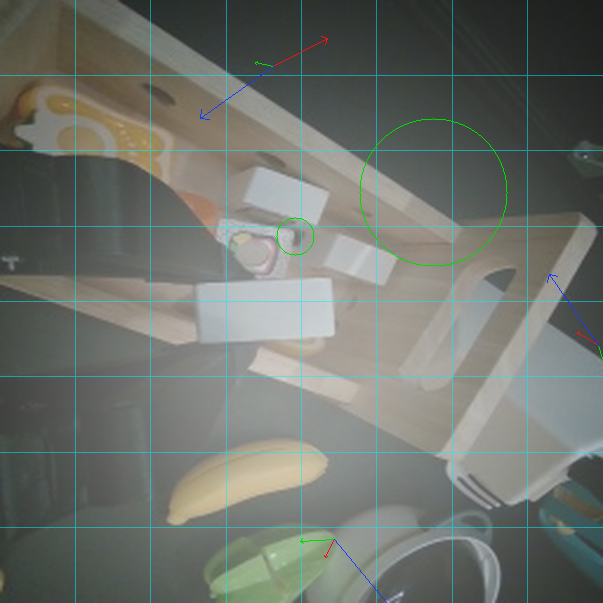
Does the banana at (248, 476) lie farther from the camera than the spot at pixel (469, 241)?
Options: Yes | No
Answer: Yes
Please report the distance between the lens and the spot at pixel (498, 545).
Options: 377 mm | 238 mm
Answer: 377 mm
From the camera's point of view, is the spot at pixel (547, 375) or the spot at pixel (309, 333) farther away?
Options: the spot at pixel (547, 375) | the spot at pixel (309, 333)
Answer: the spot at pixel (547, 375)
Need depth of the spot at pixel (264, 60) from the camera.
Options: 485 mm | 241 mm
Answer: 241 mm
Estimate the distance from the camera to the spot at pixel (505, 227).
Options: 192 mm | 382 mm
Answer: 192 mm
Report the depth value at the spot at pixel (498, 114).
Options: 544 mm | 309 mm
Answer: 309 mm
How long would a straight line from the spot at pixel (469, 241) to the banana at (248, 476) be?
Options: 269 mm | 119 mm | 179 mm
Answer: 179 mm
